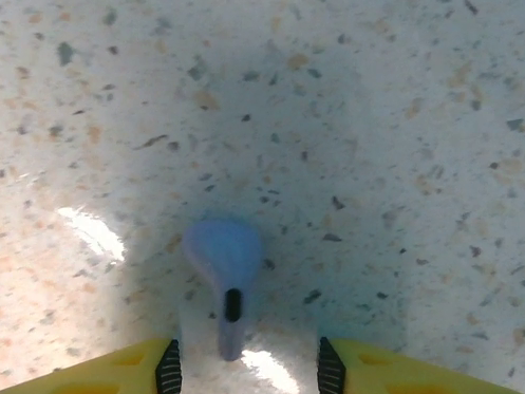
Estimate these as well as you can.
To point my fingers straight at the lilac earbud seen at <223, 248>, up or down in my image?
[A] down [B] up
[B]
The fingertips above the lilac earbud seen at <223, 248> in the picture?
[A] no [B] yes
[A]
